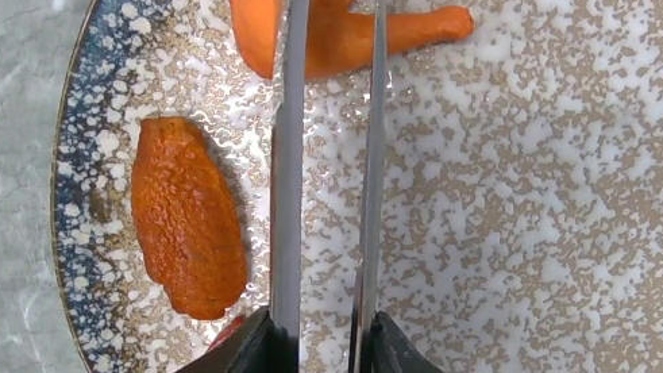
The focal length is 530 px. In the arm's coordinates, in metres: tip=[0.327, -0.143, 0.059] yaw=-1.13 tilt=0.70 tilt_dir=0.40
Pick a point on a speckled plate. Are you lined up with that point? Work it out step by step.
Speckled plate: pixel (581, 261)
Going straight down, the gripper lands at: (327, 287)
Offset right in the image ≈ 0.090 m
Offset up in the image ≈ 0.010 m
Image right, in the arm's axes = (cos(yaw), sin(yaw)) = (cos(-1.13), sin(-1.13)) = (0.427, -0.904)
Image up, in the arm's axes = (-sin(yaw), cos(yaw)) = (0.904, 0.427)
Move = offset right × image right + offset up × image up = 0.090 × (0.427, -0.904) + 0.010 × (0.904, 0.427) = (0.047, -0.077) m
New position = tip + move = (0.327, -0.143) + (0.047, -0.077) = (0.374, -0.220) m
Distance to move = √(0.047² + (-0.077)²) = 0.090 m
Lined up (within 0.02 m)? 0.090 ≥ 0.02, so no
